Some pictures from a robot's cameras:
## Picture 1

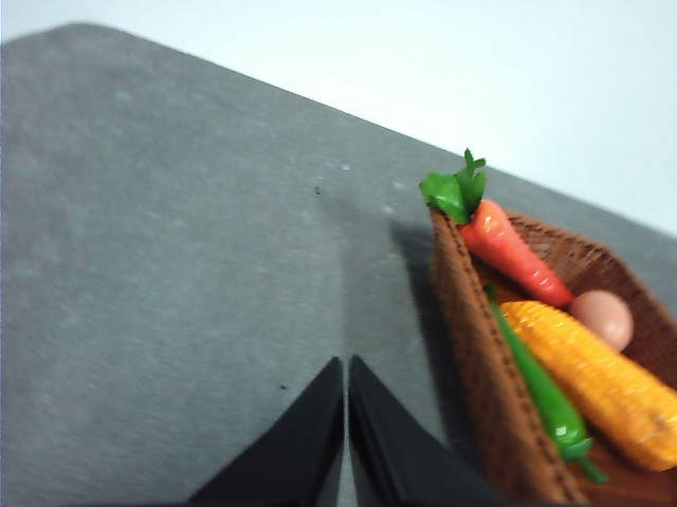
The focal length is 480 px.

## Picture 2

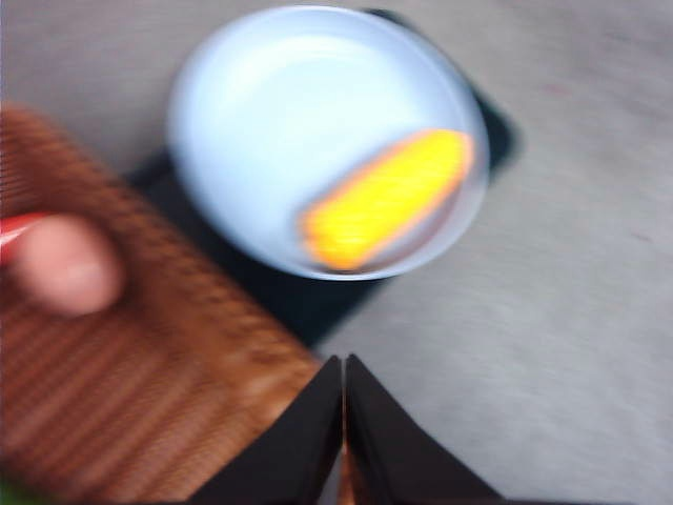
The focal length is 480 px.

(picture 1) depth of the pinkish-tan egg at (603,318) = 0.37 m
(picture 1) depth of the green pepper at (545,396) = 0.28 m
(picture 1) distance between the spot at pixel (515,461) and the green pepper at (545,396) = 0.07 m
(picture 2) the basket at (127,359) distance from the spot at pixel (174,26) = 0.25 m
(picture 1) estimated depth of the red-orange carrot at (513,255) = 0.39 m
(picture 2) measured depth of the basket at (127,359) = 0.28 m
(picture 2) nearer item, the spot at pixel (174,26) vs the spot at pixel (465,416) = the spot at pixel (465,416)
